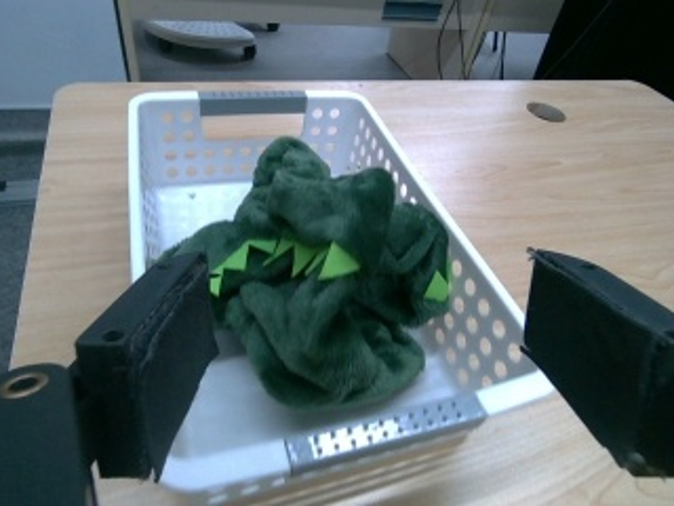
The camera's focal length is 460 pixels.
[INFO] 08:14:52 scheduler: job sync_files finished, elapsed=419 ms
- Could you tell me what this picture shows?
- A fuzzy dark green item with bright green spikes lies in a white plastic basket on a wooden table, with black gripper jaws on either side.
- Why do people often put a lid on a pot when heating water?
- A lid keeps the heat in, so the water boils faster.
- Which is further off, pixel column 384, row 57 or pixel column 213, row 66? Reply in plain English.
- Pixel column 384, row 57, I'd say.
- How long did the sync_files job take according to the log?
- The sync_files job took 419 ms.
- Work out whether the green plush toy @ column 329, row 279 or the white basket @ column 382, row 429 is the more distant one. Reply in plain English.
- Looks like the green plush toy.
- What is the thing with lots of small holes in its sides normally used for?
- storing and carrying things
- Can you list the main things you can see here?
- white basket, green plush item, wooden table, black gripper jaws
